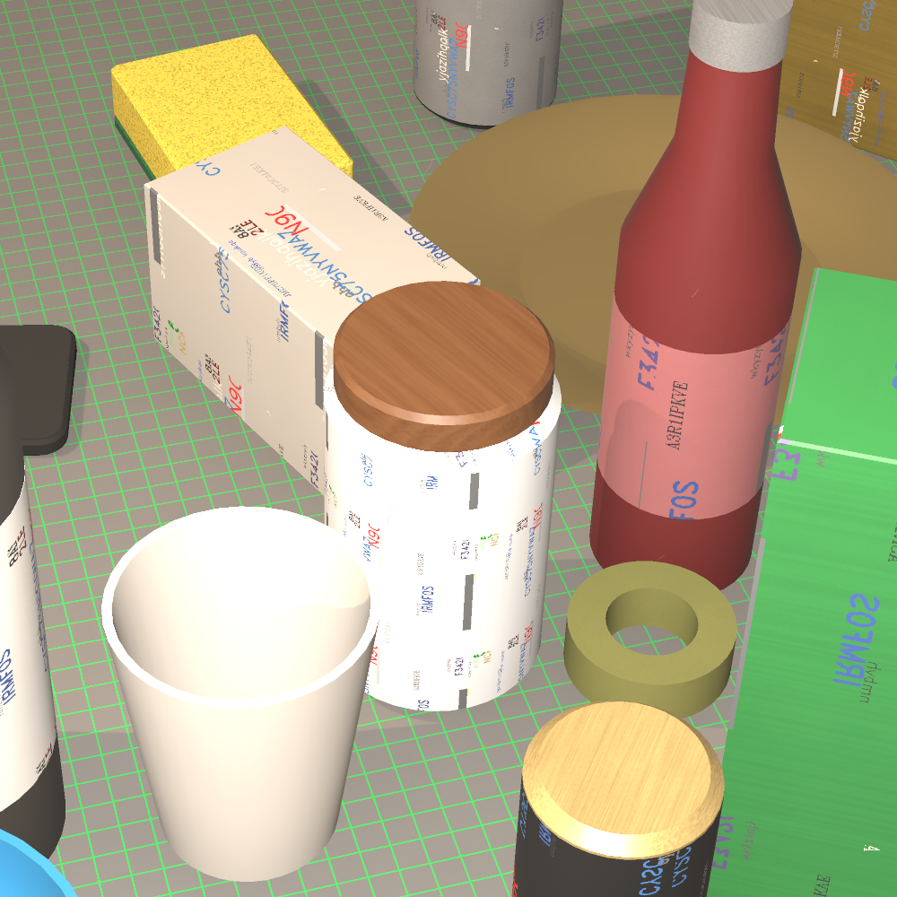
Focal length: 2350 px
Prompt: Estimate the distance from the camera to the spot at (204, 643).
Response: ~756 mm

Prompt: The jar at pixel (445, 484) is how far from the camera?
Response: ~723 mm

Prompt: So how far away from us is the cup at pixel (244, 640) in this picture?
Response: ~760 mm

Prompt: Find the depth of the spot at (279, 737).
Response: ~687 mm

